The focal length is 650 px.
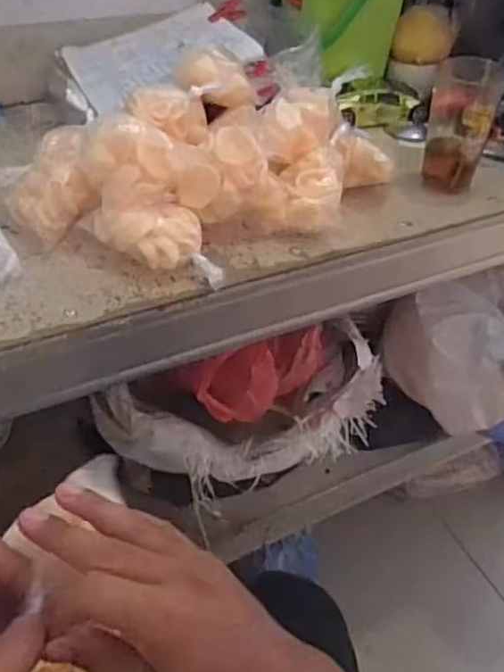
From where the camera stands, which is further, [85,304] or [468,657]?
[468,657]

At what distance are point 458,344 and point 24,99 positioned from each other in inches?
25.29

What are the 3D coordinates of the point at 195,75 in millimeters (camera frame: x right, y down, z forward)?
(-56, -258, 640)

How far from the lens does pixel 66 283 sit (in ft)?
1.854

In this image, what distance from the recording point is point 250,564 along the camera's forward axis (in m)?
1.024

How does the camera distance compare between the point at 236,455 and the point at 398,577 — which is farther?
the point at 398,577

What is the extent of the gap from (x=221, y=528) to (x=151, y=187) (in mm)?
484

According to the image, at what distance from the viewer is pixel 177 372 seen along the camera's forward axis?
0.751 meters

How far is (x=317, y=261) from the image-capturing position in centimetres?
61.2

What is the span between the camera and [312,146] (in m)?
0.631

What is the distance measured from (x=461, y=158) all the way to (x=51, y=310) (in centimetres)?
45.0

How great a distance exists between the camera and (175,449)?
0.741 m

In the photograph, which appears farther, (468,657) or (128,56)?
(468,657)

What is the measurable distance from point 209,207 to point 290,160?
0.096m

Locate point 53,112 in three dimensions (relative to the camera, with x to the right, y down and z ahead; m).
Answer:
(-0.243, -0.274, 0.792)

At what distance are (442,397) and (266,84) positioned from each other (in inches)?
18.85

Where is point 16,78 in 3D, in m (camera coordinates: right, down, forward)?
(-0.287, -0.314, 0.786)

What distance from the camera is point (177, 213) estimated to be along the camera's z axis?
22.67 inches

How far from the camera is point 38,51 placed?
0.783 metres

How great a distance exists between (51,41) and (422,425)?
70.0 centimetres

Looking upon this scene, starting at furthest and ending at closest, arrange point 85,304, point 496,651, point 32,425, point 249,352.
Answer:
point 496,651 > point 32,425 > point 249,352 > point 85,304

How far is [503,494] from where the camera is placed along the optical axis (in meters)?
1.370

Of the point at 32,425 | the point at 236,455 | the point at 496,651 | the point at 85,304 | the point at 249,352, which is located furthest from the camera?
the point at 496,651
